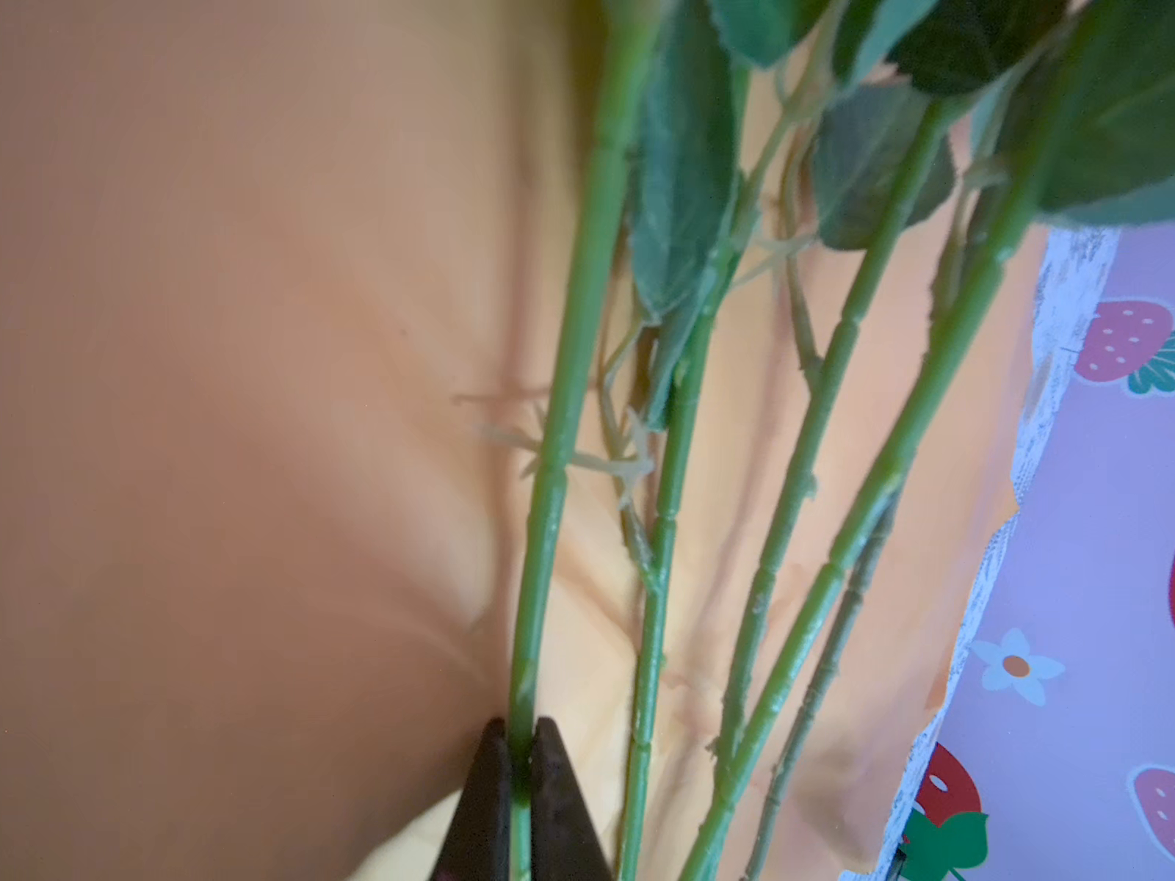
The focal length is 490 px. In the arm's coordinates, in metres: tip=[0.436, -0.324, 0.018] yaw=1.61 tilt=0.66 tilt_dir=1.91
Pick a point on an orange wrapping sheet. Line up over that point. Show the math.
Orange wrapping sheet: pixel (207, 236)
Spot straight below the gripper: (513, 741)
Error right in the picture: about -0.039 m
Error up in the picture: about 0.081 m
Picture right, in the arm's axes = (cos(yaw), sin(yaw)) = (cos(1.61), sin(1.61)) = (-0.039, 0.999)
Picture up, in the arm's axes = (-sin(yaw), cos(yaw)) = (-0.999, -0.039)
Move = error right * picture right + error up * picture up = -0.039 * (-0.039, 0.999) + 0.081 * (-0.999, -0.039) = (-0.079, -0.042) m
New position = tip + move = (0.436, -0.324) + (-0.079, -0.042) = (0.357, -0.366) m
Distance to move = sqrt((-0.079)^2 + (-0.042)^2) = 0.089 m
Already lined up (within 0.02 m)? 0.089 >= 0.02, so no
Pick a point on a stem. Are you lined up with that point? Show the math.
Stem: pixel (1015, 212)
Spot straight below the gripper: (513, 741)
Error right in the picture: about 0.064 m
Error up in the picture: about 0.089 m
Picture right, in the arm's axes = (cos(yaw), sin(yaw)) = (cos(1.61), sin(1.61)) = (-0.039, 0.999)
Picture up, in the arm's axes = (-sin(yaw), cos(yaw)) = (-0.999, -0.039)
Move = error right * picture right + error up * picture up = 0.064 * (-0.039, 0.999) + 0.089 * (-0.999, -0.039) = (-0.091, 0.060) m
New position = tip + move = (0.436, -0.324) + (-0.091, 0.060) = (0.345, -0.264) m
Distance to move = sqrt((-0.091)^2 + 0.060^2) = 0.109 m
Lined up (within 0.02 m)? 0.109 >= 0.02, so no
